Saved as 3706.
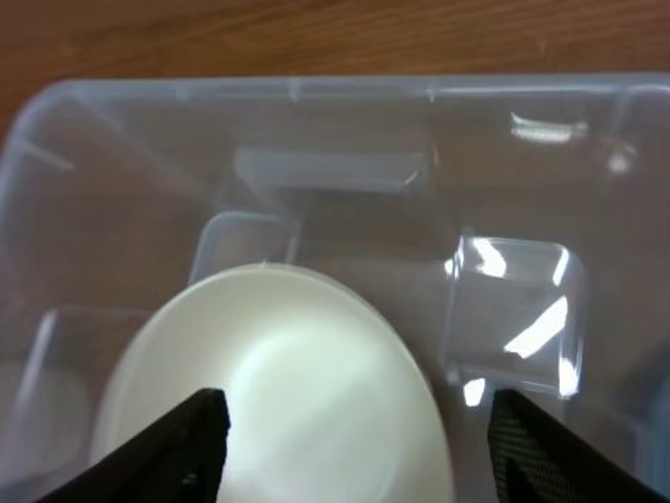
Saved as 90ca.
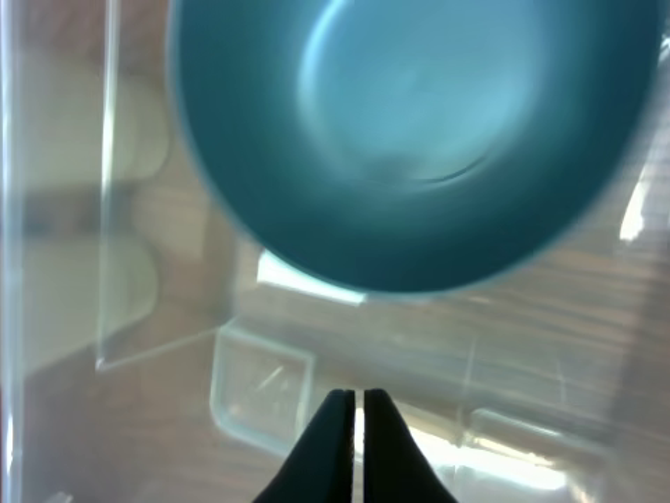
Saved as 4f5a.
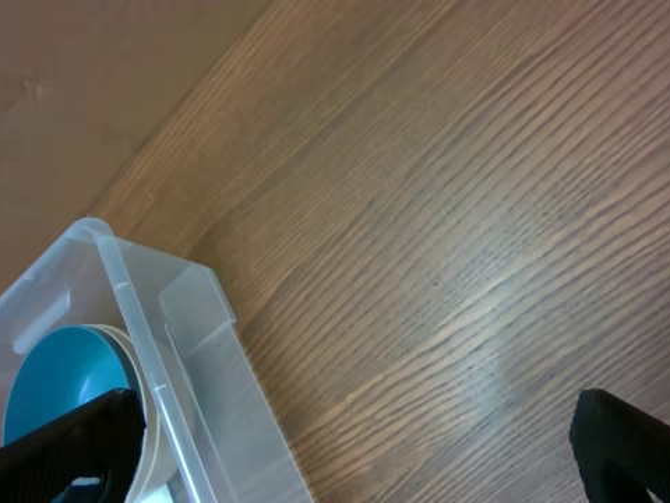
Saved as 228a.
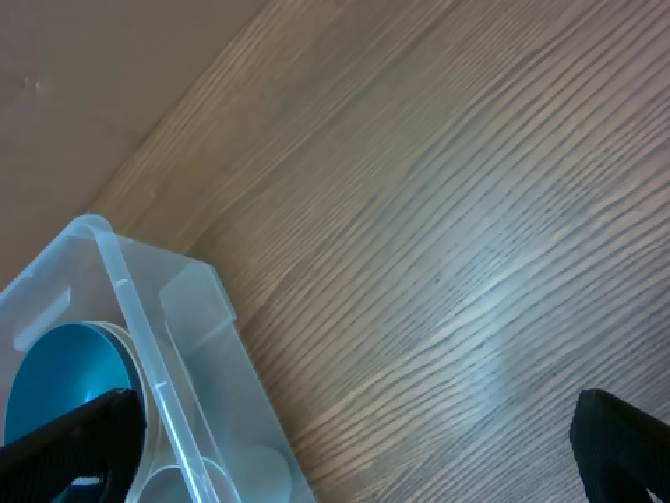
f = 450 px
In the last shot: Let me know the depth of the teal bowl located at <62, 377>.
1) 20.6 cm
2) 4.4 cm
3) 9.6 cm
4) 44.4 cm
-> 4
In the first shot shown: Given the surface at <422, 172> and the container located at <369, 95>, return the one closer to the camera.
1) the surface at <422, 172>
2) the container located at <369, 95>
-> 2
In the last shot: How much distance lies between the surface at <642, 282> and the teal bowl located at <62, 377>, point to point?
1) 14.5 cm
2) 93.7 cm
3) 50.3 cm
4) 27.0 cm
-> 3
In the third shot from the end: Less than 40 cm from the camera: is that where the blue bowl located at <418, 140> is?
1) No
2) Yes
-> 2
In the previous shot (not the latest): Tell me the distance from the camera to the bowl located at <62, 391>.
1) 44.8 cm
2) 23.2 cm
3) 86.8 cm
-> 1
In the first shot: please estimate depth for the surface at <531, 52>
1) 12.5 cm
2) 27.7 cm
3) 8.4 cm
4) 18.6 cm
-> 2
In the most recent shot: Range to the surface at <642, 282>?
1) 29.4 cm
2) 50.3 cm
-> 1
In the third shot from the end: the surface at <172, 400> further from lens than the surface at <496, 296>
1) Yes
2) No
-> 1
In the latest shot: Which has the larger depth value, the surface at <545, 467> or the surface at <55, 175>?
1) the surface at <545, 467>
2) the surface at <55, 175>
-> 2
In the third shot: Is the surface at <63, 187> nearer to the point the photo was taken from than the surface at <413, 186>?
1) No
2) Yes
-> 1
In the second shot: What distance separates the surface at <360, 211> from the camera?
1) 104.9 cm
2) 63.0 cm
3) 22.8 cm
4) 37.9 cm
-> 3
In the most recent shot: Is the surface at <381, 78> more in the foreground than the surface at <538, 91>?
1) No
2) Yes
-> 1
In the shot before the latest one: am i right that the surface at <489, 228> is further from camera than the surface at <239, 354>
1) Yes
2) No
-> 2
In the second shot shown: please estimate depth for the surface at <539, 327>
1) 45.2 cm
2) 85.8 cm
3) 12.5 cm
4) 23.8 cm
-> 4
